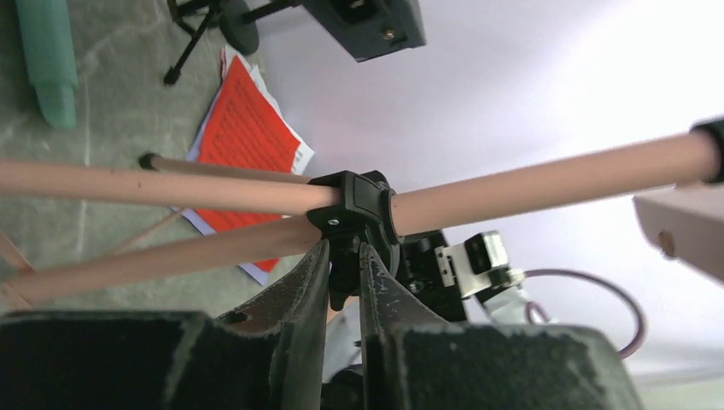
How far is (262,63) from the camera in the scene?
2.310ft

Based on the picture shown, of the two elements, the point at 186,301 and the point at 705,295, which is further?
the point at 705,295

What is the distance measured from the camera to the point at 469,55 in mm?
660

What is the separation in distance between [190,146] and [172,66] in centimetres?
9.9

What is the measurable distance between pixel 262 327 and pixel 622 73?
2.438ft

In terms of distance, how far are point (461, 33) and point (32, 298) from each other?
684mm

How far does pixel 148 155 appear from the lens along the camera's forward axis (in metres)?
0.40

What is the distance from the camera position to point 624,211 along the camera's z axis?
0.65m

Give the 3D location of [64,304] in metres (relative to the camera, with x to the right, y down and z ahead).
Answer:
(-0.237, 0.078, 0.291)

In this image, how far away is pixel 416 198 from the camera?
15.5 cm

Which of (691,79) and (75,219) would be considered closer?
(75,219)

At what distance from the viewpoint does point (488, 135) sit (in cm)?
67.6

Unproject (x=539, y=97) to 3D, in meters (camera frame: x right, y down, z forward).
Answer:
(0.313, -0.192, 0.643)

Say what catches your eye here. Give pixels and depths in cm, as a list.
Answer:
- black collar (354, 206): 14.1 cm

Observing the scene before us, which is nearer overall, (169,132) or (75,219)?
(75,219)

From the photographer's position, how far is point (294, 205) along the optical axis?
140 millimetres

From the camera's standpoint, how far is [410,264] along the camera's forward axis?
44.5 cm

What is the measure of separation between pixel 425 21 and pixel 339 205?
2.099 feet
